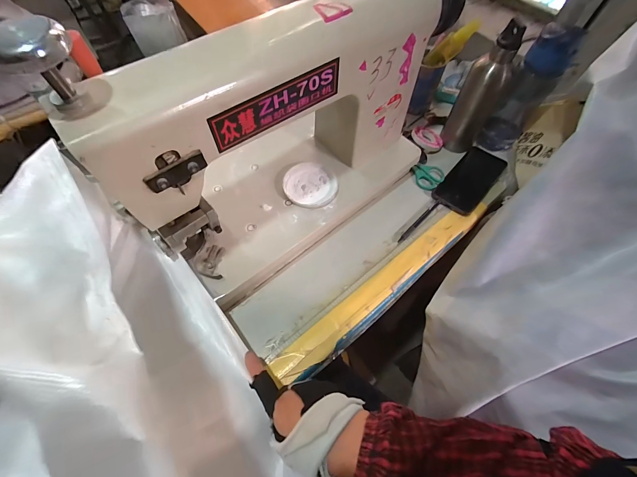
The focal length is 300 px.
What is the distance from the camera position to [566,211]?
52.5cm

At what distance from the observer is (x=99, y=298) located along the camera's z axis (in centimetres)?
25.6

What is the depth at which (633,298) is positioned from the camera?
0.514m

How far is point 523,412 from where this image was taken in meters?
0.599

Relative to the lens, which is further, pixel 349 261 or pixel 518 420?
pixel 518 420

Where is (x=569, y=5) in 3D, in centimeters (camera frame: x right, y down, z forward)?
(49.5, -46.0, 58.5)

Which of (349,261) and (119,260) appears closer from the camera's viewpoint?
(119,260)

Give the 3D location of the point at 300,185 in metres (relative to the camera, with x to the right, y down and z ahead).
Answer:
(-0.030, -0.091, 0.507)

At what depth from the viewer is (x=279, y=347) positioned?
1.430 feet

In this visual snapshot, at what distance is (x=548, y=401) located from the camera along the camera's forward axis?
0.579 metres

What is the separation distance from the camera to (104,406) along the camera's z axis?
0.601ft

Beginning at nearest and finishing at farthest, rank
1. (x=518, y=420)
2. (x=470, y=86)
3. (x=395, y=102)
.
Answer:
(x=395, y=102), (x=470, y=86), (x=518, y=420)

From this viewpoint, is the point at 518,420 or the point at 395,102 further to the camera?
the point at 518,420

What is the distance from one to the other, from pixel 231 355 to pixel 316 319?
0.137 metres

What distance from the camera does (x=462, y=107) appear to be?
0.563 metres

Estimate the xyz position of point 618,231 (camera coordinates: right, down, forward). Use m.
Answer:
(0.521, -0.012, 0.515)

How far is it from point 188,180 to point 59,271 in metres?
0.138

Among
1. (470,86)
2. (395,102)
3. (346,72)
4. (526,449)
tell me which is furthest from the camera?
(470,86)

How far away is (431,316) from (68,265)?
2.055 ft

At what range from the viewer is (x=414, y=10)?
1.205 ft

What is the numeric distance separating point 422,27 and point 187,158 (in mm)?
345

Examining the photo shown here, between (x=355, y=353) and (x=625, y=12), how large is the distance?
3.461ft

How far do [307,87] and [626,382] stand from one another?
68.8 centimetres
